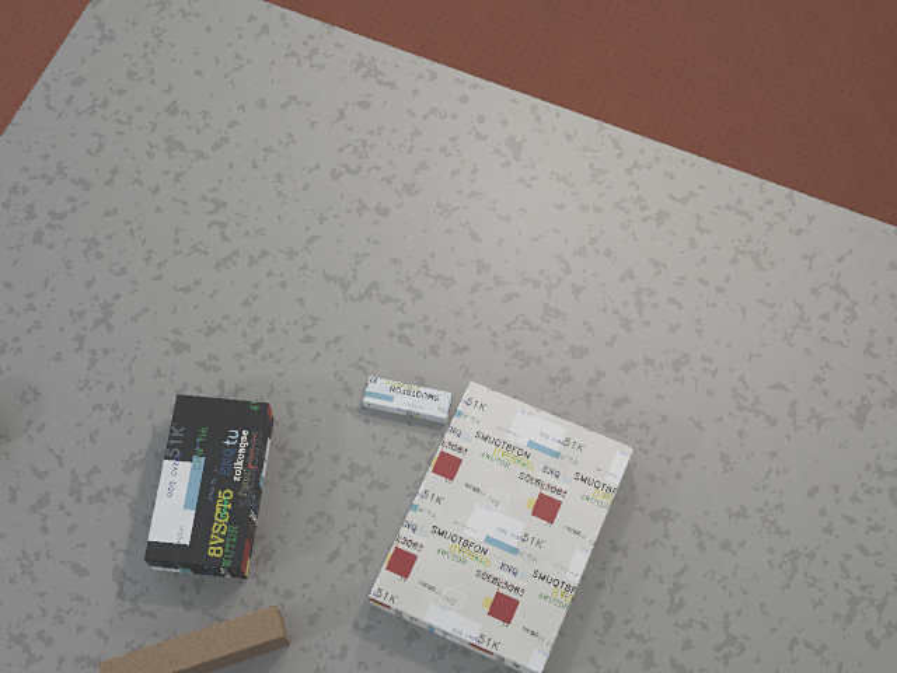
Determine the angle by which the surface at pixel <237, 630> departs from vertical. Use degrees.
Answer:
90
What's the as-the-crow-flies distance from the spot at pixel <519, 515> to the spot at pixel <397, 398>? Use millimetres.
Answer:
135
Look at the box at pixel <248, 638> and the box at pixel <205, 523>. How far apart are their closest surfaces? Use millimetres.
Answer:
33
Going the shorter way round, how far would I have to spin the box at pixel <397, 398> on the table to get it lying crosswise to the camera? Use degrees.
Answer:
13
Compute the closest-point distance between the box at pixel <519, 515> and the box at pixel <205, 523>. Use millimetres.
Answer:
94
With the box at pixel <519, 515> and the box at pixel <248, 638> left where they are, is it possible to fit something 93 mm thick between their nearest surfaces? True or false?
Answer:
False.
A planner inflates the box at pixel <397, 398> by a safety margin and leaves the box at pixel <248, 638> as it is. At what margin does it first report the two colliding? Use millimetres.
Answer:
171
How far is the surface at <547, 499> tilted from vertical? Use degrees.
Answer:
90
